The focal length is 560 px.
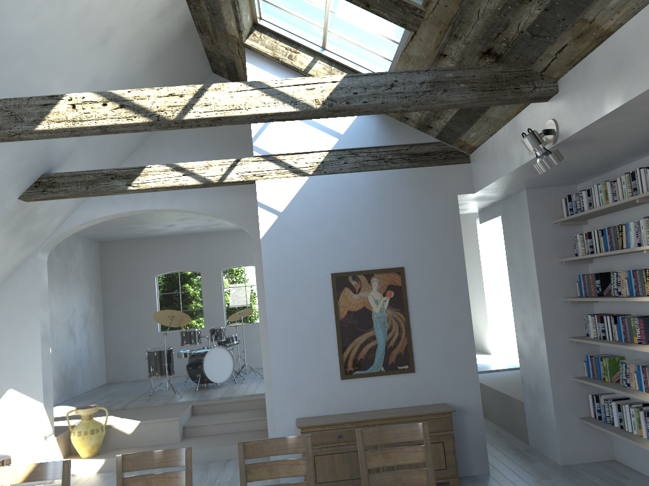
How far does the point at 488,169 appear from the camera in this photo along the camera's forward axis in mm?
5309

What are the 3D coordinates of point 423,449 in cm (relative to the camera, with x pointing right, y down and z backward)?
(62, 130, -353)

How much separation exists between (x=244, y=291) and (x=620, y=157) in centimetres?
867

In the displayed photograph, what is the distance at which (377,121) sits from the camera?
579cm

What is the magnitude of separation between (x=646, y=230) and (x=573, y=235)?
133cm

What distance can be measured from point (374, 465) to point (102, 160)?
4687 mm

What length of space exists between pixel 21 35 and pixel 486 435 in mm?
6331

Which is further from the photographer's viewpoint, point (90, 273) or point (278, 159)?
point (90, 273)

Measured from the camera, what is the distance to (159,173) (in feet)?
18.5

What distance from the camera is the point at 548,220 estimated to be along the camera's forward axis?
5766 millimetres

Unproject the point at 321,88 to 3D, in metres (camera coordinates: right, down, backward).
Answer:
(-0.02, -1.04, -3.76)

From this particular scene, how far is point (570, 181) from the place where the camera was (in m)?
5.55

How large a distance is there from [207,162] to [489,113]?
108 inches

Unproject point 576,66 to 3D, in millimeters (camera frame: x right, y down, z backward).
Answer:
(1607, -1126, -3584)

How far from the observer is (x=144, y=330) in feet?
38.5

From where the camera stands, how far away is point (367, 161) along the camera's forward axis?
5758 mm

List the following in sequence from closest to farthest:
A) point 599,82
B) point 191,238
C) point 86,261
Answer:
point 599,82
point 86,261
point 191,238

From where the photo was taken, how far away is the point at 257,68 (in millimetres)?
5782

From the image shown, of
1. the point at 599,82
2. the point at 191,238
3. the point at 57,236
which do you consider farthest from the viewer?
the point at 191,238

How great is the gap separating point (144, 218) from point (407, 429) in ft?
23.0

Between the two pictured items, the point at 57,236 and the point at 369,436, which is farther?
the point at 57,236

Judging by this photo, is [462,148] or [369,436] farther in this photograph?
[462,148]

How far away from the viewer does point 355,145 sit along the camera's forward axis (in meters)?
5.75
